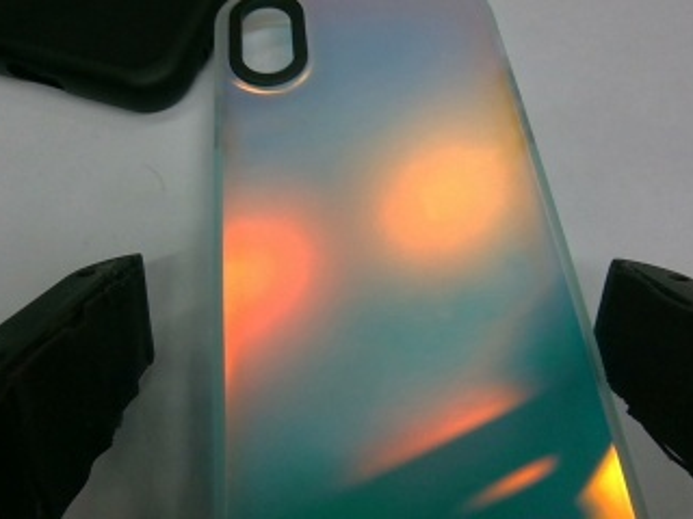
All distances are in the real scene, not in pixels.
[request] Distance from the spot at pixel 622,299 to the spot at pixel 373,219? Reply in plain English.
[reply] The straight-line distance between the spot at pixel 373,219 and the spot at pixel 622,299 is 51 millimetres.
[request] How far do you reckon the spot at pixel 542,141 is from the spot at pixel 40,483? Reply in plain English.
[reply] As the crow flies, the spot at pixel 542,141 to the spot at pixel 40,483 is 125 millimetres.
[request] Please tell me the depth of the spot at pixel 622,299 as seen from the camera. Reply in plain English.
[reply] From the lens, the spot at pixel 622,299 is about 82 millimetres away.
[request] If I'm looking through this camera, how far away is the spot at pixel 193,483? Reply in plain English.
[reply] The picture puts the spot at pixel 193,483 at a depth of 88 millimetres.
